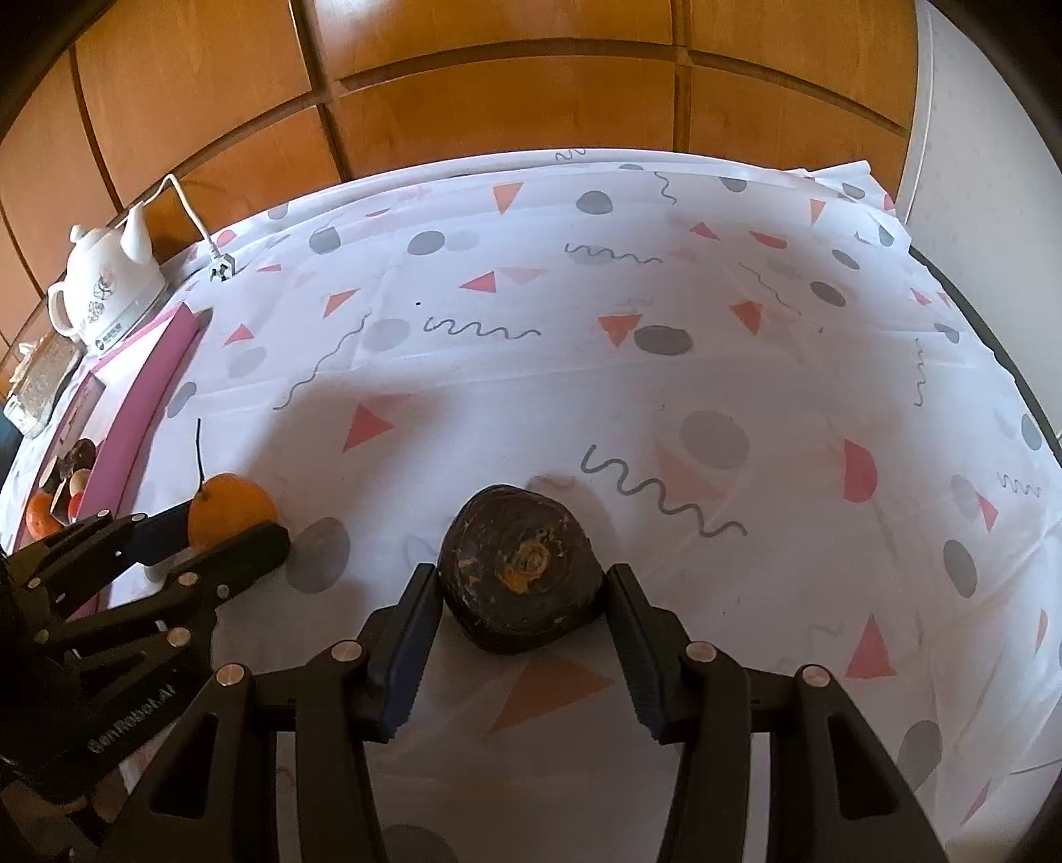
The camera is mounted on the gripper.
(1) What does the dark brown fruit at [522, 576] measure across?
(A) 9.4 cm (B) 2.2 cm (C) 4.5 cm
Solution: C
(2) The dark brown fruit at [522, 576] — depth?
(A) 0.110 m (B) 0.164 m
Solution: A
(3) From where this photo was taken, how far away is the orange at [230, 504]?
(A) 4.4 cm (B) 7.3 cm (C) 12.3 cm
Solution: C
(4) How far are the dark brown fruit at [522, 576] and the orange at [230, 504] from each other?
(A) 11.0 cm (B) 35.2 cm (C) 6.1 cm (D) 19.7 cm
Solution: A
